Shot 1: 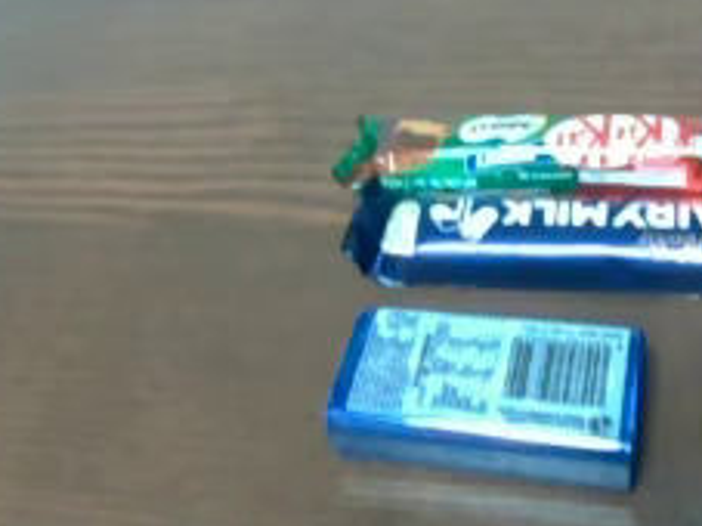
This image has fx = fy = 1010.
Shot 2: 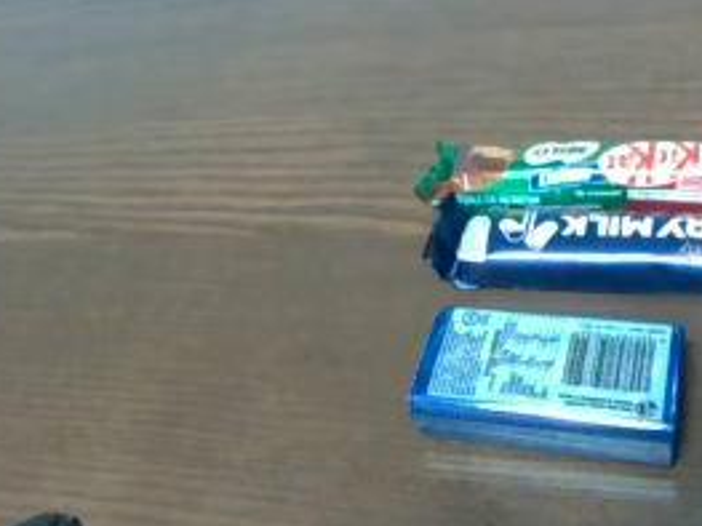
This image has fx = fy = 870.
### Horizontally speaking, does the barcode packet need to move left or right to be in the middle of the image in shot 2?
Left

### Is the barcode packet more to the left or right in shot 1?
Right

